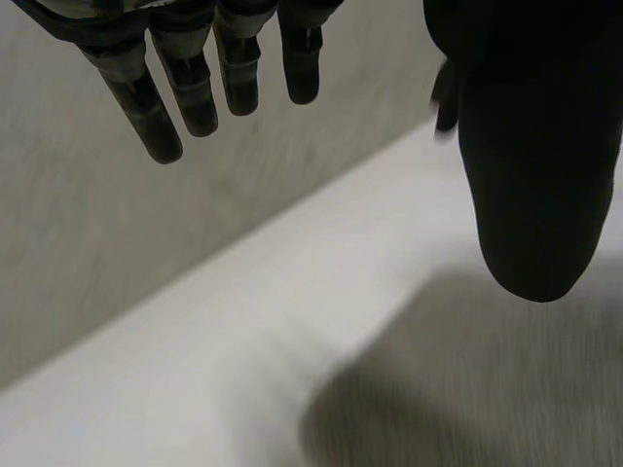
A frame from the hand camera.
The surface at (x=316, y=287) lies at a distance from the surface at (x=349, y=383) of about 0.149 m.
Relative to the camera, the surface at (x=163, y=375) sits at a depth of 0.412 m.
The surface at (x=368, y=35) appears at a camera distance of 0.772 m.
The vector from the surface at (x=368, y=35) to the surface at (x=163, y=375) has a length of 0.721 m.
